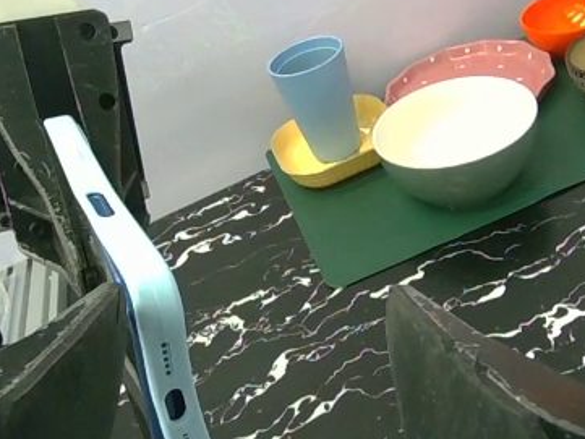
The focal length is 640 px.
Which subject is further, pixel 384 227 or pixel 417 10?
pixel 417 10

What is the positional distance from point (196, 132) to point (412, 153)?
0.293 meters

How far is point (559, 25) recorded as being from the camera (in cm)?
76.9

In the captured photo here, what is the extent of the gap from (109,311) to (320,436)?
384 millimetres

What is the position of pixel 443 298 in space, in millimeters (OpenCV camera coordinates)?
(128, 68, 547)

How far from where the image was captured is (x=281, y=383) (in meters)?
0.533

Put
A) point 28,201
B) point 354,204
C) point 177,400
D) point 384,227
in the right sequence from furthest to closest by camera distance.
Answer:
1. point 354,204
2. point 384,227
3. point 28,201
4. point 177,400

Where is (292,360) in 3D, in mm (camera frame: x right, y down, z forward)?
(-1, 121, 548)

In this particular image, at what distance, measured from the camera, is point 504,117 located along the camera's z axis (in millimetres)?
617

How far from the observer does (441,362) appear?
106 millimetres

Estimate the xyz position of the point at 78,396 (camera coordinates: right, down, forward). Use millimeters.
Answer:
(-37, 31, 109)

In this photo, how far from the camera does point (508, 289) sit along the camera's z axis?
1.748 ft

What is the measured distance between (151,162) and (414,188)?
36.4cm

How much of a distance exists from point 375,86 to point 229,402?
48.4 centimetres

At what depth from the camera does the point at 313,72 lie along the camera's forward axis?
67.3 centimetres

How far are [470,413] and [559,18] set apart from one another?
78.9 cm

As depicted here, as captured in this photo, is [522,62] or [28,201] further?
[522,62]

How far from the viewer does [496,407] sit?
0.266ft

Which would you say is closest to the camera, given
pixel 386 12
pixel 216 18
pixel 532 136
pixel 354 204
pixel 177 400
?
pixel 177 400

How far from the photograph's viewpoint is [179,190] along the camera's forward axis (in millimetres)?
831

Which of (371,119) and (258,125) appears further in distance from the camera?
(258,125)

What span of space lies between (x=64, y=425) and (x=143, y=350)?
0.177ft

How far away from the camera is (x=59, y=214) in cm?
24.0
